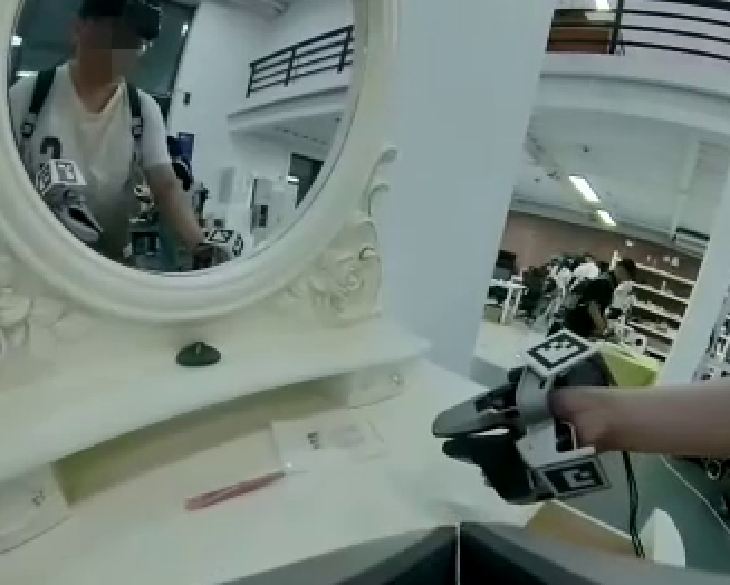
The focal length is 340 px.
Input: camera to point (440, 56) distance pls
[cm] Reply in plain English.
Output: The camera is separated from point (440, 56) by 61.9 centimetres.
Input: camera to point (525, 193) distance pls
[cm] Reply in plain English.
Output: The camera is separated from point (525, 193) by 467.7 centimetres.
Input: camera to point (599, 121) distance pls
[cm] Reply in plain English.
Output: The camera is separated from point (599, 121) by 259.8 centimetres.
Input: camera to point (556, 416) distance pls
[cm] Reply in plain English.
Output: The camera is separated from point (556, 416) by 25.2 centimetres.
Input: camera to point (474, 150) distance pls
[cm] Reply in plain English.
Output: The camera is separated from point (474, 150) by 79.6 centimetres.
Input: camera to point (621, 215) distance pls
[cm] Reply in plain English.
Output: The camera is separated from point (621, 215) by 424.1 centimetres.
